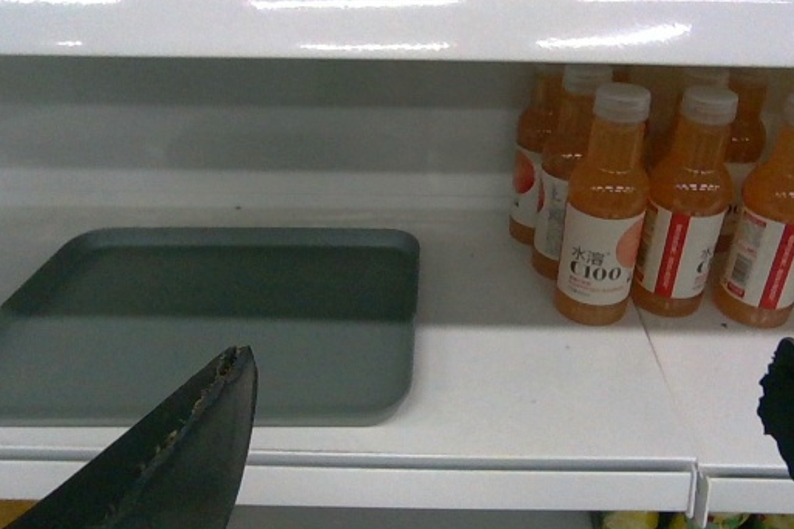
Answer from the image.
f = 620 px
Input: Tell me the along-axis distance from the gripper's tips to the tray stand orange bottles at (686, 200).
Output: ~35.6 cm
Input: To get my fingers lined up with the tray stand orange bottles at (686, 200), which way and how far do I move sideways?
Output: Right by 17.3 cm
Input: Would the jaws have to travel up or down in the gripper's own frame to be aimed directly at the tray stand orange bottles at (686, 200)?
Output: Down
